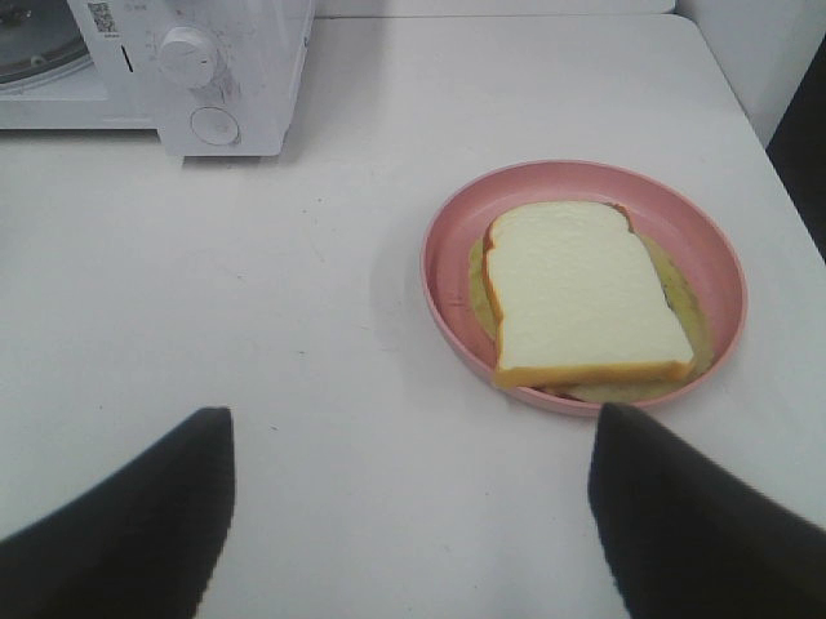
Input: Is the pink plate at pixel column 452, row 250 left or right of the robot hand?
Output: right
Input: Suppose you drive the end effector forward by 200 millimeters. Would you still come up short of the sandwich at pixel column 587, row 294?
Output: yes
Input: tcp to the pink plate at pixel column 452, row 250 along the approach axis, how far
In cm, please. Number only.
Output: 33.2
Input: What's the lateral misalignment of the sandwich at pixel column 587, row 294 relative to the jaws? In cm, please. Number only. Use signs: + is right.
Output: +10.8
